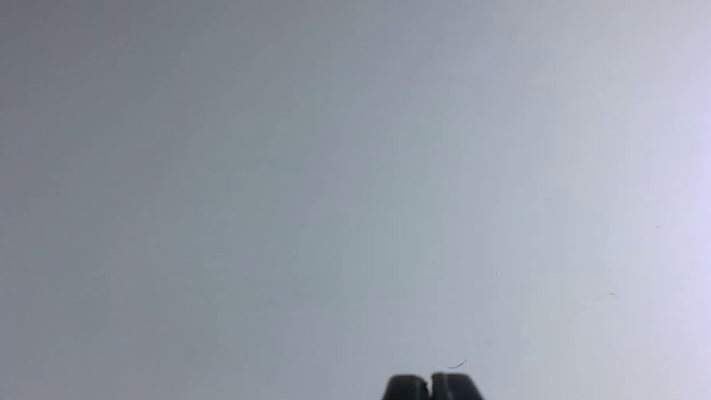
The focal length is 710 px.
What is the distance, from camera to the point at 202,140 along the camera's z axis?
1.379ft

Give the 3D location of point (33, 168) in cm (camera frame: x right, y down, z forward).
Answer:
(-18.1, -1.7, 41.9)

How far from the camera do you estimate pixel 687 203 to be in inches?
16.17

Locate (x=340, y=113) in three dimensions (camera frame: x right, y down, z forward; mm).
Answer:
(-9, -51, 424)

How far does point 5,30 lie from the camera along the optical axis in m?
0.44

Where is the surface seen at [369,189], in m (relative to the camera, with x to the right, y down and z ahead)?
(0.008, -0.006, 0.413)

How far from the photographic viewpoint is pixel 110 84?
1.411 ft

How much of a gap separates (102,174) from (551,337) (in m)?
0.27

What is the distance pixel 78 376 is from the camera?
39.1 centimetres

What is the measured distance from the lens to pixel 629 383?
15.22 inches

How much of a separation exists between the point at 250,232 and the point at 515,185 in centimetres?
15.6

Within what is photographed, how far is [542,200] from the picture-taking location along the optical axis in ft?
1.35

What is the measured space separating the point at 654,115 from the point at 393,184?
165mm

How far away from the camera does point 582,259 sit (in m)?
0.40

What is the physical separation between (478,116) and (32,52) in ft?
0.86

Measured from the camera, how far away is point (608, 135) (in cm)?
42.1

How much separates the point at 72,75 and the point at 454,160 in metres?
0.23
